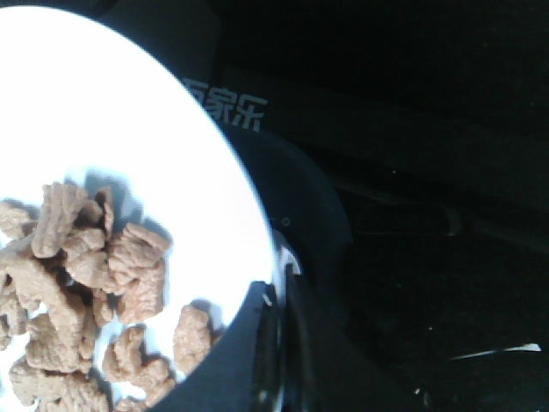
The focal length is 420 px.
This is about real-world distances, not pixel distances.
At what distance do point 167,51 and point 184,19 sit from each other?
0.017 m

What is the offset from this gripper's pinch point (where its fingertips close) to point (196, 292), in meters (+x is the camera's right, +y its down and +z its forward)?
(-0.027, -0.002, 0.017)

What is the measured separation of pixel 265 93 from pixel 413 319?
111 mm

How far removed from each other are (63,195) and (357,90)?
11.7cm

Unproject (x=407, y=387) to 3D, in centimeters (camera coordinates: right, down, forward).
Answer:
(5.1, 7.2, 16.1)

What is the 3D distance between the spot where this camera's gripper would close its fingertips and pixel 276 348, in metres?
0.028

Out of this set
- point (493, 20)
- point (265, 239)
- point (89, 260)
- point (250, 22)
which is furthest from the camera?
point (250, 22)

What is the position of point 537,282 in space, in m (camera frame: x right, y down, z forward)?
(0.094, 0.031, 0.150)

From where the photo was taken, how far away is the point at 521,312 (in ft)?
0.495

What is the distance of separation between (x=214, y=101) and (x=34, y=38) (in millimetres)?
82

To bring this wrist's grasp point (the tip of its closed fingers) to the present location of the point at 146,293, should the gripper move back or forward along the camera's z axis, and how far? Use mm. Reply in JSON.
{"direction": "forward", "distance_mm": 19}

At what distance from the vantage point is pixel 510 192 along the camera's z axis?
6.12 inches

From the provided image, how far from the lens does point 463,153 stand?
0.161 m

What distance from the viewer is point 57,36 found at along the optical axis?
0.121 m

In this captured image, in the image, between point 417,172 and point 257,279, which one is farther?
point 417,172

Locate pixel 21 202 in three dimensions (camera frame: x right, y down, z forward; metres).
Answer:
(-0.090, 0.003, 0.153)

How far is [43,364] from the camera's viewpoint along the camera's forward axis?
5.53 inches

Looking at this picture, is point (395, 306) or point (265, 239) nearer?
point (265, 239)

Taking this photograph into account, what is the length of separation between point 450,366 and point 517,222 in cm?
5.8

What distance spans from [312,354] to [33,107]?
0.398 feet

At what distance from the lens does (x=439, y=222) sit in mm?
162

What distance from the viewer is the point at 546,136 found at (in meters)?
0.153

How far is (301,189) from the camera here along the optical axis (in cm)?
17.1

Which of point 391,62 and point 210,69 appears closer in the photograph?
point 391,62

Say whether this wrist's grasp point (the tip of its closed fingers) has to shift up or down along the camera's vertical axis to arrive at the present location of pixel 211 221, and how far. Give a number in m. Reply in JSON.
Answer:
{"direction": "up", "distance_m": 0.024}

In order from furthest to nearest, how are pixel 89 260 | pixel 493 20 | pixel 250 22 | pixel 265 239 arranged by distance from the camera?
1. pixel 250 22
2. pixel 493 20
3. pixel 89 260
4. pixel 265 239

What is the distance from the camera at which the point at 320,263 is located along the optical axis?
16.9cm
